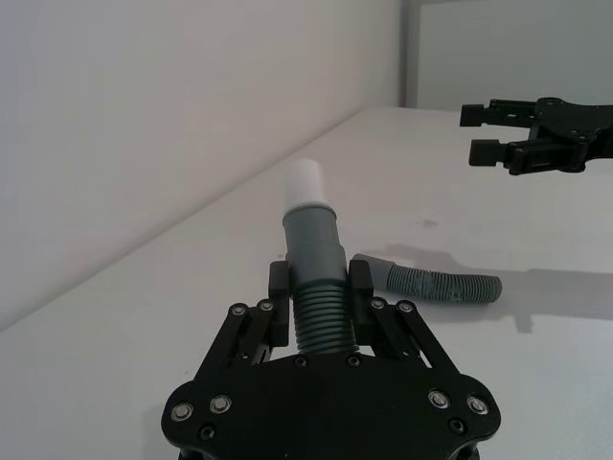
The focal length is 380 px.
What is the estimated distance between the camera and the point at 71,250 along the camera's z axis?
0.398 metres

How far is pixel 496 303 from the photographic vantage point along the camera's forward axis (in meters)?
0.331

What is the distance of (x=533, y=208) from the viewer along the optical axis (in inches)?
17.10

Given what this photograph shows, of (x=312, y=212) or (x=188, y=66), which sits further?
(x=188, y=66)

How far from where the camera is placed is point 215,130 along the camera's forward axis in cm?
54.0

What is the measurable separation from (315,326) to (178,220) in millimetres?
405

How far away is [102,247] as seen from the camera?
43.0 cm

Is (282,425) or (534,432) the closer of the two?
(282,425)

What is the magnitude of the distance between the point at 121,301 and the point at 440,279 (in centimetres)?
30.5

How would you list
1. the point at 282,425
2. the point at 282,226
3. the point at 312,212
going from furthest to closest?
the point at 282,226 → the point at 312,212 → the point at 282,425

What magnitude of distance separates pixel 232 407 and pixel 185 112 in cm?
45.1

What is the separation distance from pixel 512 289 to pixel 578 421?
0.116 meters

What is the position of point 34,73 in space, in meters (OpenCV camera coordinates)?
(-0.235, -0.137, 0.324)

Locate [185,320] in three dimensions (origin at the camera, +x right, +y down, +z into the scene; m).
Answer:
(-0.111, 0.083, 0.347)

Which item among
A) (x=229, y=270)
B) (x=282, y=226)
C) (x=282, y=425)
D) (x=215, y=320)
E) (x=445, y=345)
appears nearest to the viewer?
(x=282, y=425)

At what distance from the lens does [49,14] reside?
12.65 inches

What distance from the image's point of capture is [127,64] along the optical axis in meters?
0.399

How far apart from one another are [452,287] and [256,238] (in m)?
0.227

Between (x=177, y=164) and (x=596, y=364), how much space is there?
0.481 m

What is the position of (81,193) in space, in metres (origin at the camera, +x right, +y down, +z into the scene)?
(-0.234, -0.039, 0.392)

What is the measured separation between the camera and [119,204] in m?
0.437

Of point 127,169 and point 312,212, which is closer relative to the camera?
point 312,212

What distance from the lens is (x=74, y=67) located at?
1.155 feet
